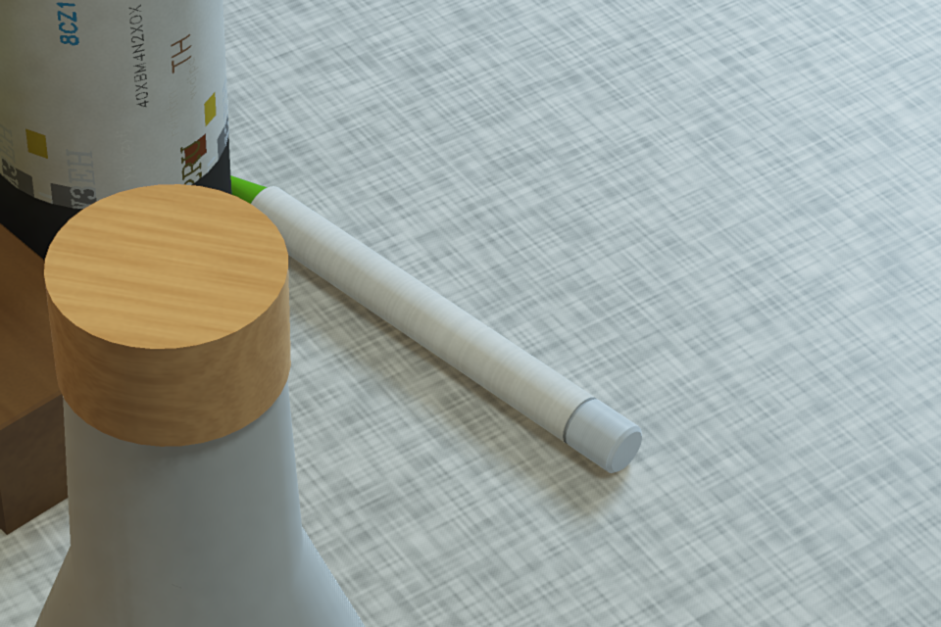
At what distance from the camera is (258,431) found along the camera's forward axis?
0.316m

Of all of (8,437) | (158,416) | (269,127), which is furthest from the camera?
(269,127)

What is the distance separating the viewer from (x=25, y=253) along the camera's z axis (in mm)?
598

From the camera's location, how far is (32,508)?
1.904 ft

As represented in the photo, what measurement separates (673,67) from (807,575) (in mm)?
190

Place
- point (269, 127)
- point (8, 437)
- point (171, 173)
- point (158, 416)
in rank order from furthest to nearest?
1. point (269, 127)
2. point (171, 173)
3. point (8, 437)
4. point (158, 416)

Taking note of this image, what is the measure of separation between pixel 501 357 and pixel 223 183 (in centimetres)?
8.4

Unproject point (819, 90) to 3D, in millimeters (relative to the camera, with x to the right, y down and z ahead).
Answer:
(99, -63, 708)

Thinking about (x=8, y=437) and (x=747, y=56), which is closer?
(x=8, y=437)

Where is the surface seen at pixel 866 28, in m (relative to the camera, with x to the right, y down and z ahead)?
(0.116, -0.083, 0.730)

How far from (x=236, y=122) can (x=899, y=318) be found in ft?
0.621

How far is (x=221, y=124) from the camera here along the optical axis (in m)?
0.613

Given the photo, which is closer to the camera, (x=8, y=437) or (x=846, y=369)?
(x=8, y=437)

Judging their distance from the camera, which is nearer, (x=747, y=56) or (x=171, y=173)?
(x=171, y=173)

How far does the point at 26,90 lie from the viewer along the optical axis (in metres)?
0.581

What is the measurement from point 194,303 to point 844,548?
311 millimetres

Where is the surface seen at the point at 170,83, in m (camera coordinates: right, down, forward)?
(-0.070, -0.054, 0.584)

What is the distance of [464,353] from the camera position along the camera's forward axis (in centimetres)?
61.3

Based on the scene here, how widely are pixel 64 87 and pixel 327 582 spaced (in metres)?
0.251

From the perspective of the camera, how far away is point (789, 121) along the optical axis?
0.698 metres

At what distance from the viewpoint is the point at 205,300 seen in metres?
0.304

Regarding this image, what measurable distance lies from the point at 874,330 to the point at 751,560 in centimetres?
8.7

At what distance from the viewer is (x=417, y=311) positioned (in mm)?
621
